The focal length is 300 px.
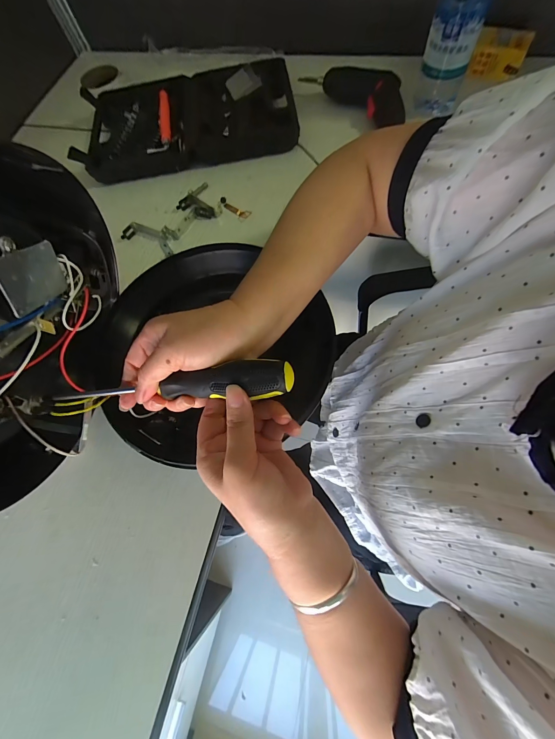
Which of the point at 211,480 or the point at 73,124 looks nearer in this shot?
the point at 211,480

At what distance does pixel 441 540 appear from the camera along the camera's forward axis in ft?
0.659

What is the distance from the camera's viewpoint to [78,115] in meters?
0.558

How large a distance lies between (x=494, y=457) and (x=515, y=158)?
19.3 centimetres

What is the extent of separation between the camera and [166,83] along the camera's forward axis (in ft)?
1.698

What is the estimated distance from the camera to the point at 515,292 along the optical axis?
0.192 m

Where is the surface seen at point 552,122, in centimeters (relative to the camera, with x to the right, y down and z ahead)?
(16.6, -14.9, 18.0)

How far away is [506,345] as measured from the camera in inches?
7.47

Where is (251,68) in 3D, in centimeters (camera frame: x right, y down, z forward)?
(-4.4, -51.3, 51.0)

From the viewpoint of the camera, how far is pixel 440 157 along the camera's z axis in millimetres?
215

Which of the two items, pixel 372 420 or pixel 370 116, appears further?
pixel 370 116

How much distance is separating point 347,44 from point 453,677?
853 mm

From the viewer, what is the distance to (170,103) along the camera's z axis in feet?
1.656

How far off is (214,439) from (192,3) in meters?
0.812

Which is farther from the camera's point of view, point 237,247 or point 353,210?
point 237,247

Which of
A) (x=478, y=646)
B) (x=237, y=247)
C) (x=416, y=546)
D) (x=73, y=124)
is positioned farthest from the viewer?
(x=73, y=124)

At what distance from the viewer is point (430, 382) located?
226mm

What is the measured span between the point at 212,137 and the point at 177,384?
1.492ft

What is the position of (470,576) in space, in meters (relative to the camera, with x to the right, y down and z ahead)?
(0.120, 0.129, 0.187)

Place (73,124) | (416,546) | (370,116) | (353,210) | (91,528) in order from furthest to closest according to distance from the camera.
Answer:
(73,124) → (370,116) → (91,528) → (353,210) → (416,546)

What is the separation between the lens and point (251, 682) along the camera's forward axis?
39.16 inches

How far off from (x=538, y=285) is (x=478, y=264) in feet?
0.167

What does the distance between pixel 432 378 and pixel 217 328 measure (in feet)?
0.536
